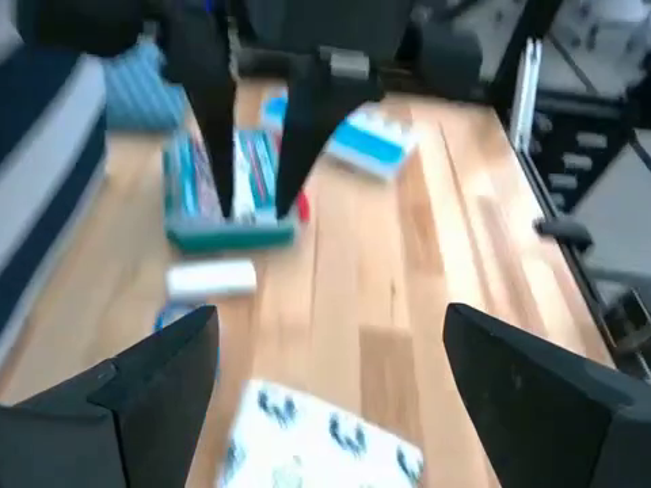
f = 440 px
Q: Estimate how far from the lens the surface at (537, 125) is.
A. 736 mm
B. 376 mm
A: A.
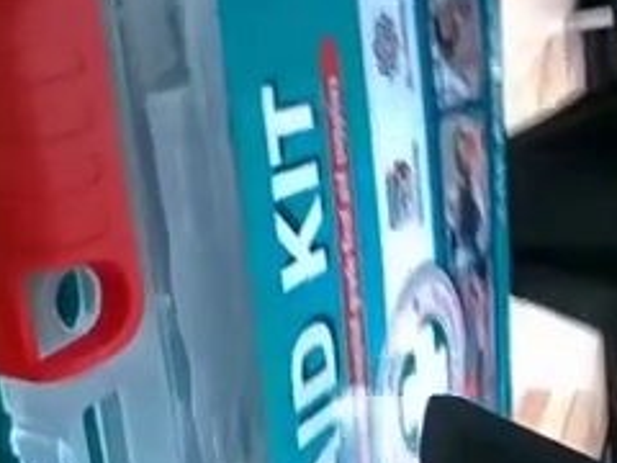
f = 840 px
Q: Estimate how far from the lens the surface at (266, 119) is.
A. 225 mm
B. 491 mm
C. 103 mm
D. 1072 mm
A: C.
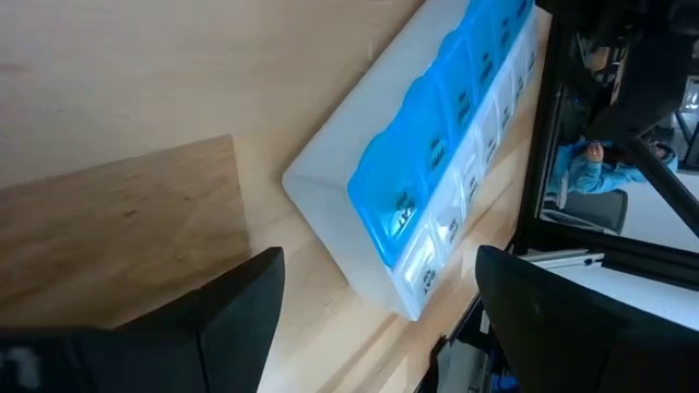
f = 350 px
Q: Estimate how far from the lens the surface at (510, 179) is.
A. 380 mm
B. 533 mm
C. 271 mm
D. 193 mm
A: A.
